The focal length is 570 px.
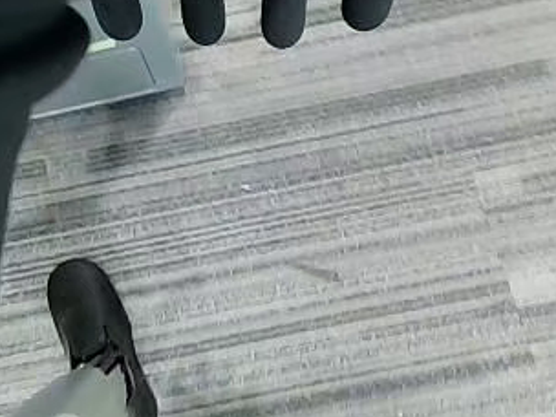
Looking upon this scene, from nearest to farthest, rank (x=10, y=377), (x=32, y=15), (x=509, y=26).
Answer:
1. (x=32, y=15)
2. (x=10, y=377)
3. (x=509, y=26)

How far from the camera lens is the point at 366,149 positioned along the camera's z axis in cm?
60.2

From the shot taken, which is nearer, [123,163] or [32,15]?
[32,15]

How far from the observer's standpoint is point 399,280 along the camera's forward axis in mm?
567

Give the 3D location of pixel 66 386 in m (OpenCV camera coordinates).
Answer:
(-0.118, 0.100, 0.320)

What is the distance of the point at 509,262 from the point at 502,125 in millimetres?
144

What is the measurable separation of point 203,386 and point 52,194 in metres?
0.244

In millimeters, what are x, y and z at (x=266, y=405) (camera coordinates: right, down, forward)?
(-11, 177, 532)

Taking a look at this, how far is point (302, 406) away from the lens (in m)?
0.533

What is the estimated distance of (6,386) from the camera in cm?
52.4

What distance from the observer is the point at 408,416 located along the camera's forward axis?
0.536m

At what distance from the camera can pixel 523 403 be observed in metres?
0.544

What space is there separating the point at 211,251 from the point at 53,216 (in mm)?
164

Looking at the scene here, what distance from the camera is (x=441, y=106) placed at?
24.38 inches

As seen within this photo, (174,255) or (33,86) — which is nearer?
(33,86)

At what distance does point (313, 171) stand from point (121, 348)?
9.97 inches

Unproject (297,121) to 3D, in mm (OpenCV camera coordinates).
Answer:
(20, -92, 608)

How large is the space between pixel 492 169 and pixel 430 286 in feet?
0.455

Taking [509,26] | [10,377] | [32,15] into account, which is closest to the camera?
[32,15]

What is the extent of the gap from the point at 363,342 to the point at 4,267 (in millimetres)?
353

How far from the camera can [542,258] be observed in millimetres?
579

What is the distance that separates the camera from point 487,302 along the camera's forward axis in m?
0.565
